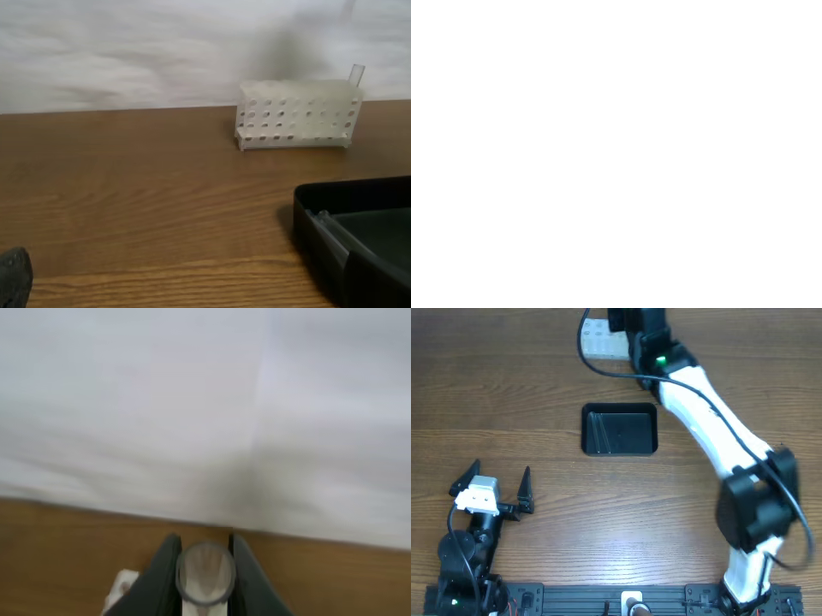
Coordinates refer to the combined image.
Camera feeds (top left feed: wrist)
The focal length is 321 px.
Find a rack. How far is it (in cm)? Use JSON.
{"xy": [296, 114], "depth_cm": 47.6}
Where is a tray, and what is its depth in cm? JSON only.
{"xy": [404, 233], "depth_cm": 34.7}
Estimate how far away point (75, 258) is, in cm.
31.6
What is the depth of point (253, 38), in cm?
59.1
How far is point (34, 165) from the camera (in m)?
0.457
